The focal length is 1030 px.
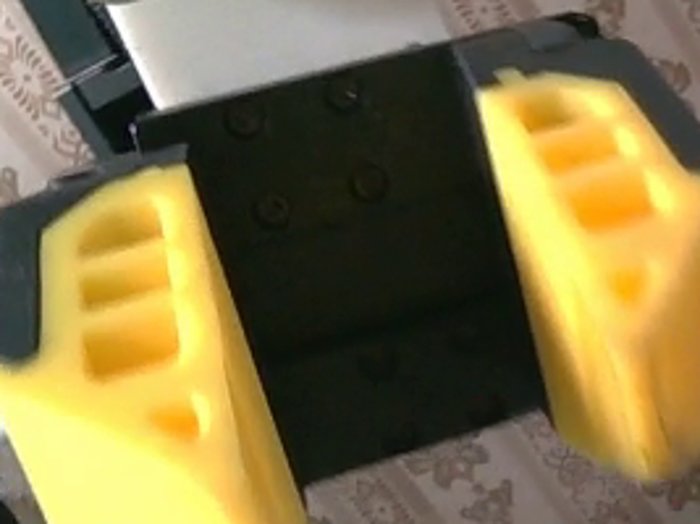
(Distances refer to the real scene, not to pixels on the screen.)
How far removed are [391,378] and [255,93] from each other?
0.052 meters

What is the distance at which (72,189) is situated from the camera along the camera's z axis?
0.498 feet

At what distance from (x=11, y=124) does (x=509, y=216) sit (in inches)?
25.86

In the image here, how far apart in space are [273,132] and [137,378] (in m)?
0.062

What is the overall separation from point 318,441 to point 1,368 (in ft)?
0.231

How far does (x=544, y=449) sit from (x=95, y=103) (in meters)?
0.614

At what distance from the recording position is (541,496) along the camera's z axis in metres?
0.815

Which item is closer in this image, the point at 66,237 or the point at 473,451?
the point at 66,237

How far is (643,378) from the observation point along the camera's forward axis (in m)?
0.100

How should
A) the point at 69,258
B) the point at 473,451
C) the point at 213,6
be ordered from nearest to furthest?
the point at 69,258
the point at 213,6
the point at 473,451

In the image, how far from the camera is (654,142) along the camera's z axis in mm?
129

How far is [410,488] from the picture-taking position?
0.811 m

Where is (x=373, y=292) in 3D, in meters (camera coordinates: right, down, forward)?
(0.004, 0.005, 0.175)

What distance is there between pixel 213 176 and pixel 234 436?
7.0cm

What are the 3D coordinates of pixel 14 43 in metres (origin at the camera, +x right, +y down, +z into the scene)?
(-0.218, -0.145, 0.739)

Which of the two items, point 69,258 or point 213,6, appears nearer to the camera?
point 69,258

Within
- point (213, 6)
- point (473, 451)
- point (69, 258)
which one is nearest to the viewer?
point (69, 258)

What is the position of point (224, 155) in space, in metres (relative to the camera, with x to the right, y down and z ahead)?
(-0.019, -0.016, 0.167)

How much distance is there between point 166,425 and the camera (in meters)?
0.109

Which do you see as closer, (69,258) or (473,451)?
(69,258)

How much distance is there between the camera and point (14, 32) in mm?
737

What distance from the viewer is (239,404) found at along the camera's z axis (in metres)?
0.117

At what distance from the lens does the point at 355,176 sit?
0.169 meters
